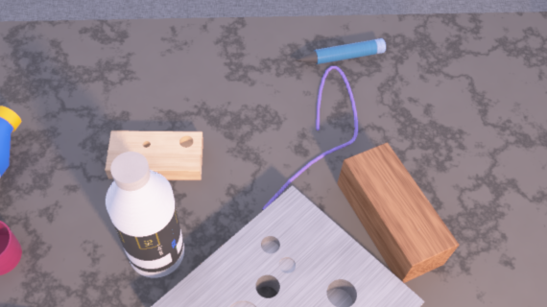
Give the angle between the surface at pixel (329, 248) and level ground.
0°

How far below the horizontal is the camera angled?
57°

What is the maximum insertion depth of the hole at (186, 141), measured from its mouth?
1.0 cm

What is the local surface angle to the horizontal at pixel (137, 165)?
0°

